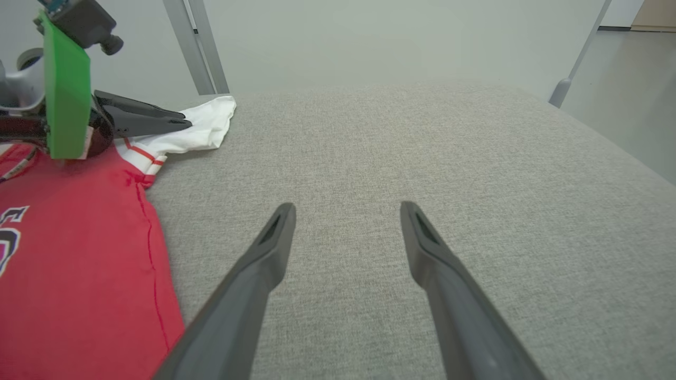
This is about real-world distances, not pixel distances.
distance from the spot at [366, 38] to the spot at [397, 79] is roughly 134 millimetres
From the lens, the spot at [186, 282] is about 147 millimetres away.
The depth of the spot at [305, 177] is 210 millimetres.
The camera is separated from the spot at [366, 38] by 609 millimetres.
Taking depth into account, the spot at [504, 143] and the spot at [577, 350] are 182 millimetres apart.
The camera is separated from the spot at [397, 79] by 681 millimetres.
